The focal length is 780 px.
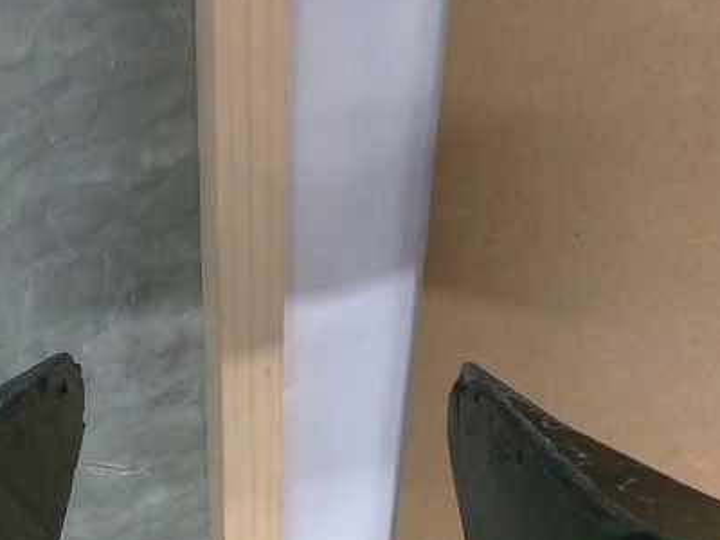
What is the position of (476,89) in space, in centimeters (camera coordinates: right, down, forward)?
(2.6, -4.2, 18.4)

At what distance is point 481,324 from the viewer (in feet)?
0.656

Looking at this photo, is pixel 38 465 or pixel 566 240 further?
pixel 566 240

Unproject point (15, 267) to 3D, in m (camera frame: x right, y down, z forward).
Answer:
(-0.077, -0.001, 0.167)

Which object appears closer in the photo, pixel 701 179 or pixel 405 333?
pixel 701 179

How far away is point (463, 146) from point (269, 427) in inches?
3.30

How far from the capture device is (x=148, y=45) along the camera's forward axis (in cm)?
16.1

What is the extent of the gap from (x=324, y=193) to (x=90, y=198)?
2.15 inches

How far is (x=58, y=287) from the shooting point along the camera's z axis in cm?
17.2

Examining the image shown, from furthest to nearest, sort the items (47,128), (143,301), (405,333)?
1. (405,333)
2. (143,301)
3. (47,128)

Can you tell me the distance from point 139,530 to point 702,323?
149 millimetres

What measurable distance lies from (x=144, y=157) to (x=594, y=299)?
0.107 m

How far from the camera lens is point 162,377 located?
19.0 cm

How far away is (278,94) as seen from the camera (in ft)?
0.550

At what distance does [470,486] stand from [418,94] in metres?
0.097

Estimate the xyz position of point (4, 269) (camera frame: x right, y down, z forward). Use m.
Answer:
(-0.079, 0.000, 0.166)

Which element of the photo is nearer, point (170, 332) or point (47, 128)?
point (47, 128)

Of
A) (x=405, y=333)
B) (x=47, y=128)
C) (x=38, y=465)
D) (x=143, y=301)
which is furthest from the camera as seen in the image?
(x=405, y=333)

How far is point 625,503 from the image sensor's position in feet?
0.272

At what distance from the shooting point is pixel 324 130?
0.596ft

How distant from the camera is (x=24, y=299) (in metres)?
0.170

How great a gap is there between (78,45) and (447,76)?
0.084 m

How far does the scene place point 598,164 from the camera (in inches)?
6.85
